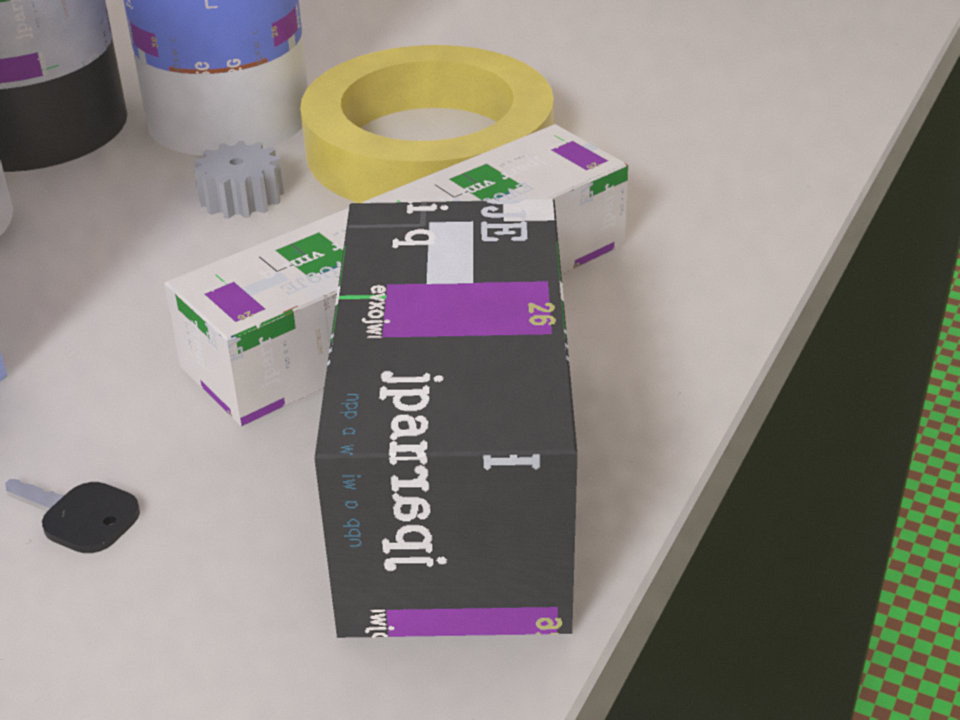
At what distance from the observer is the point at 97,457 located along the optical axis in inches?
17.94

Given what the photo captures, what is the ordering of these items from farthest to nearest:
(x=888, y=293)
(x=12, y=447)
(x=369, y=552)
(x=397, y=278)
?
1. (x=888, y=293)
2. (x=12, y=447)
3. (x=397, y=278)
4. (x=369, y=552)

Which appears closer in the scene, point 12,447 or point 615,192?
point 12,447

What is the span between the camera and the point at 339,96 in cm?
60.7

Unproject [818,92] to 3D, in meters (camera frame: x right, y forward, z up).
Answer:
(0.161, 0.653, 0.127)

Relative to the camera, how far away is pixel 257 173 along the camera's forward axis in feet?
1.87

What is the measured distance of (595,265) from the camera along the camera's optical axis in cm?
54.0

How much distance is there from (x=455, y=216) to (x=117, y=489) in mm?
139

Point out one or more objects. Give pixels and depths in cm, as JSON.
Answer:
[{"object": "key", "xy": [81, 513], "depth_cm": 43.0}]

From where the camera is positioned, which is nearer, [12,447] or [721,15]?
[12,447]

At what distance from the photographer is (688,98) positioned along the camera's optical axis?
2.135ft

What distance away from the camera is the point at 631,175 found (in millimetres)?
595

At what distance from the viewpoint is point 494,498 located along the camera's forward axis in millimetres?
358

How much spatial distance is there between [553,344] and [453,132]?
0.27 meters

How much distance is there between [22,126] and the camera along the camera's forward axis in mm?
596

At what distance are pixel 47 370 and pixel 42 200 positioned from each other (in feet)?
0.40

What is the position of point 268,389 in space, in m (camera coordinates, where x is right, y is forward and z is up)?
(-0.072, 0.465, -0.010)

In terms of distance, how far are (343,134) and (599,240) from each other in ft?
0.40
